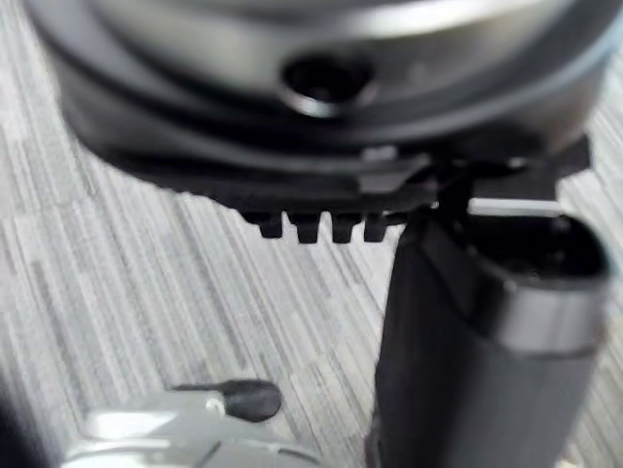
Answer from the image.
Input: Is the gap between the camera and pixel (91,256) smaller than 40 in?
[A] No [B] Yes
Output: B
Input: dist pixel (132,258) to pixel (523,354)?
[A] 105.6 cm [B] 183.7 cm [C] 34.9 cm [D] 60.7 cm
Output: D
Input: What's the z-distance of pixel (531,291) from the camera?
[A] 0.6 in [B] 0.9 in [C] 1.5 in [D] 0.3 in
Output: C
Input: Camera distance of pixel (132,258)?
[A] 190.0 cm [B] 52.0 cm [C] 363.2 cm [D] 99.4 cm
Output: B
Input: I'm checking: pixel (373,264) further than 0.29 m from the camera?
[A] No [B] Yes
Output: B
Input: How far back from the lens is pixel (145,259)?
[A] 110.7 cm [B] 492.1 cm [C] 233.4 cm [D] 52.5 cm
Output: D
